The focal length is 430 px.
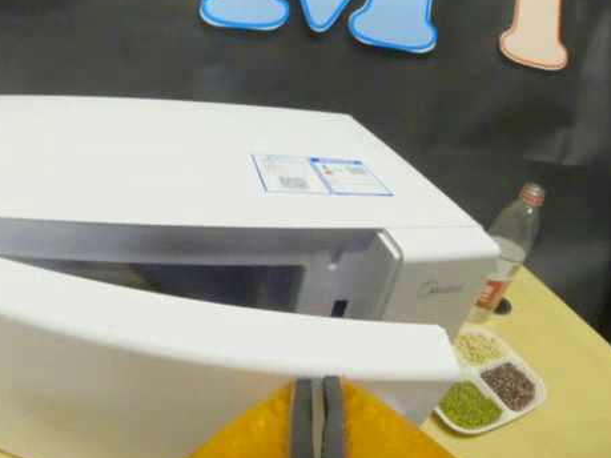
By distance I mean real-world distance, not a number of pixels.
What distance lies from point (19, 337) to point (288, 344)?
10.3 centimetres

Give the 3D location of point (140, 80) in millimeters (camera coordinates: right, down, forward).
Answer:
(-217, -215, 492)

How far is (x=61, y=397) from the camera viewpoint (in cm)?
14.8

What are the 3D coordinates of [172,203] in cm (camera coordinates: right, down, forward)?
(-7.4, -1.6, 22.9)

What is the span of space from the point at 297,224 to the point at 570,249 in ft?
2.820

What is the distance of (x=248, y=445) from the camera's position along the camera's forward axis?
103 mm

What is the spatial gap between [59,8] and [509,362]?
77.1 cm

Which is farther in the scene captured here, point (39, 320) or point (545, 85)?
point (545, 85)

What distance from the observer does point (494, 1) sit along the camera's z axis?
0.575m

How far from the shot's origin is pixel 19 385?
0.146 m

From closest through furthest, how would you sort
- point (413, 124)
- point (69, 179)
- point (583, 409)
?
point (69, 179), point (583, 409), point (413, 124)

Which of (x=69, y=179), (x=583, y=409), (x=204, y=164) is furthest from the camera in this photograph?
(x=583, y=409)

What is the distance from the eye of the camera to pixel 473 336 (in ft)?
1.745

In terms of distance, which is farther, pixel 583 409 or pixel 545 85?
pixel 545 85

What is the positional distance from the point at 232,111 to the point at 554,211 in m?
0.708

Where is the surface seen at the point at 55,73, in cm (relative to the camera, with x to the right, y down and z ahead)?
(-32.1, -21.6, 43.9)

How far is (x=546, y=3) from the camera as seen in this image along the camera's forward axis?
0.594 meters

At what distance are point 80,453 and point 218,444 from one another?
0.486 feet

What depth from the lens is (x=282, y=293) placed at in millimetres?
292

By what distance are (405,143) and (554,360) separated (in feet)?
1.467

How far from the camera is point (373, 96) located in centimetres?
60.6

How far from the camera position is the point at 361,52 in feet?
1.865

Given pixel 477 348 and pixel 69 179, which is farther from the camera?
pixel 477 348
